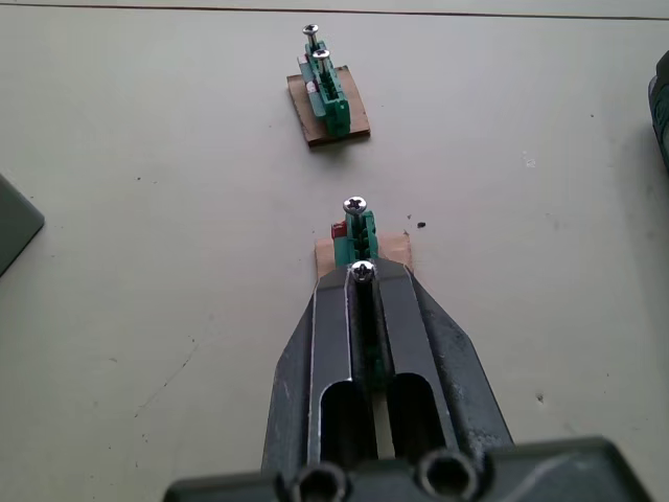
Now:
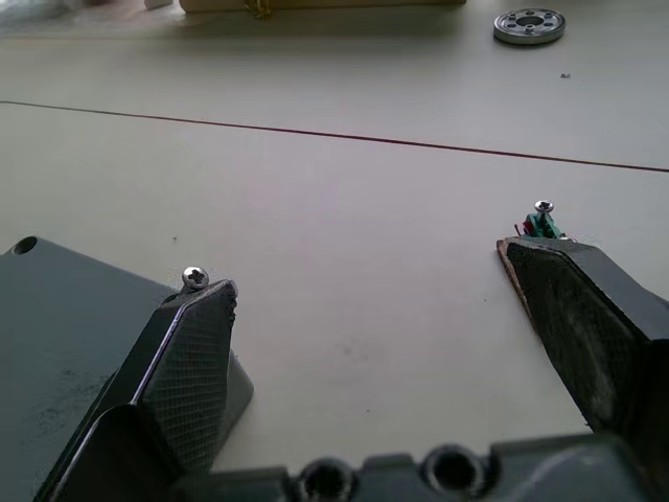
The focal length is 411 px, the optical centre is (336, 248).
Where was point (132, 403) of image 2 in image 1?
on the gripper
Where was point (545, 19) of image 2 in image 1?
out of view
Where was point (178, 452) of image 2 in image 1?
on the gripper
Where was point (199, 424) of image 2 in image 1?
on the gripper
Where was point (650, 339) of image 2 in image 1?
on the gripper
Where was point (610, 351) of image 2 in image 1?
on the gripper
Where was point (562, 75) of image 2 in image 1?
out of view
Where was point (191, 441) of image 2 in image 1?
on the gripper
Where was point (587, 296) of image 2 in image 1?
on the gripper
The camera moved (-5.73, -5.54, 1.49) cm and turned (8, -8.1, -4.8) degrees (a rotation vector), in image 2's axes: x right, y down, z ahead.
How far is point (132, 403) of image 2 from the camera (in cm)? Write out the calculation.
Match in image 1: it moves with the camera, so can't triangulate
Estimated depth ≈ 5.7 cm
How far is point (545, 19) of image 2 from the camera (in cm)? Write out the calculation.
Match in image 1: out of view, so can't triangulate
Estimated depth ≈ 26.8 cm
